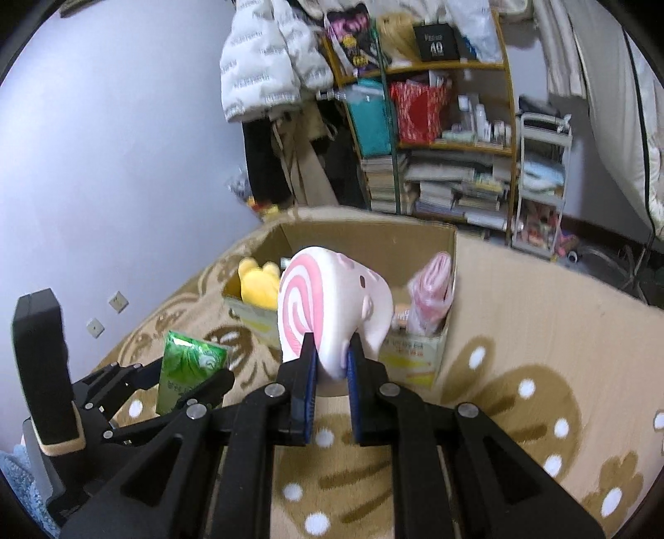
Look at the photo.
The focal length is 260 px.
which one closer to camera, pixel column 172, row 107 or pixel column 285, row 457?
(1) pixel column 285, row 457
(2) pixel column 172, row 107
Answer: 1
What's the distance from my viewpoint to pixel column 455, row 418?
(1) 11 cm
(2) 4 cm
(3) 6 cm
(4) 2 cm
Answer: 3
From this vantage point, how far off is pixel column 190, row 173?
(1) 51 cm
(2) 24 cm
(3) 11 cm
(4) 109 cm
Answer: 4
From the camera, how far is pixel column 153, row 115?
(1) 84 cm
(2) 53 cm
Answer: 1
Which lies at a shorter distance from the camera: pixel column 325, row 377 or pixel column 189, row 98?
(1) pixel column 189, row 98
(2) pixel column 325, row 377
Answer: 2
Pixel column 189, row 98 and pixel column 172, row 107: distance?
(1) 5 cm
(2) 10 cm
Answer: 2
